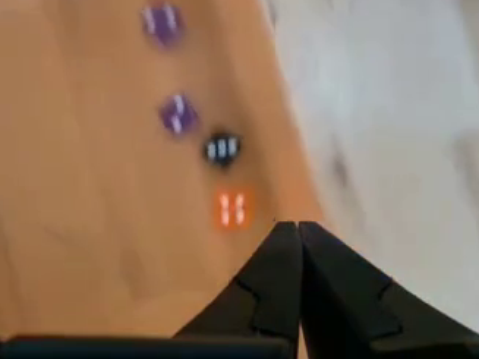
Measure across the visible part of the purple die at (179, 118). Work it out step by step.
Real span ~ 1.6 cm
Edge pixels: (168, 100), (188, 131)
Span in the image = sqrt((188 - 168)**2 + (131 - 100)**2) = 37 px
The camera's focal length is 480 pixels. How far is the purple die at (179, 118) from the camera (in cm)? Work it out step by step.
Distance = focal length * real span / span in the image = 480 * 1.6 / 37 = 20.8 cm
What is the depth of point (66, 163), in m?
0.204
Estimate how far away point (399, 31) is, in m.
0.213
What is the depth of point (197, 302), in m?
0.205
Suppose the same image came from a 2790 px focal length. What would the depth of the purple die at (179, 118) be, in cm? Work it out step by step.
Distance = focal length * real span / span in the image = 2790 * 1.6 / 37 = 120.6 cm
